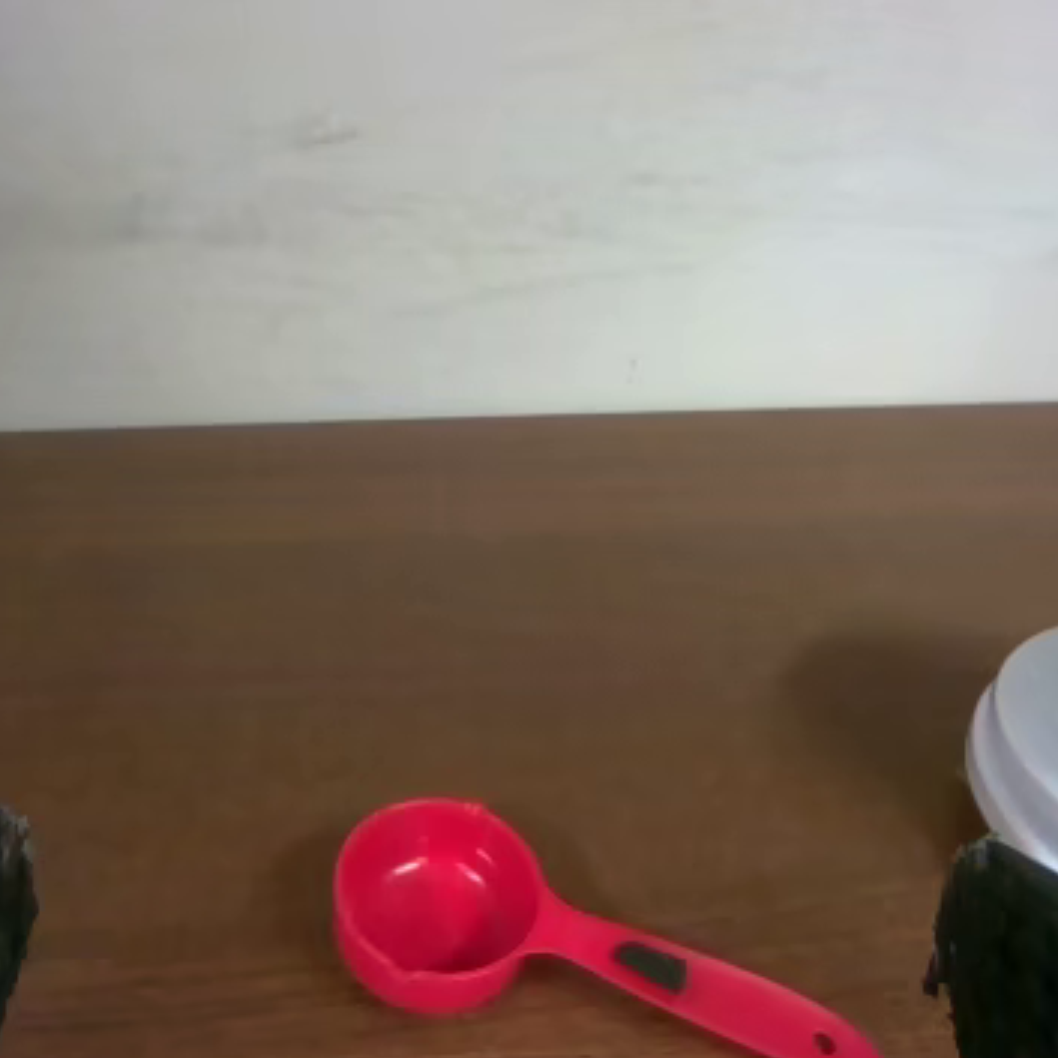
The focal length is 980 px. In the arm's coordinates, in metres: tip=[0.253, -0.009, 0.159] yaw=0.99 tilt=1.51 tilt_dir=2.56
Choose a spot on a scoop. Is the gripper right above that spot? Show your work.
Scoop: at (451, 909)
Spot straight below the gripper: below the image
Gap right in the image ≈ -0.017 m
Gap up in the image ≈ 0.133 m
Image right, in the arm's axes = (cos(yaw), sin(yaw)) = (cos(0.99), sin(0.99)) = (0.549, 0.836)
Image up, in the arm's axes = (-sin(yaw), cos(yaw)) = (-0.836, 0.549)
Move = gap right * image right + gap up * image up = -0.017 * (0.549, 0.836) + 0.133 * (-0.836, 0.549) = (-0.121, 0.059) m
Goal = tip + move = (0.253, -0.009) + (-0.121, 0.059) = (0.132, 0.050) m
Distance to move = sqrt((-0.121)^2 + 0.059^2) = 0.135 m
Lined up (within 0.02 m)? 0.135 >= 0.02, so no
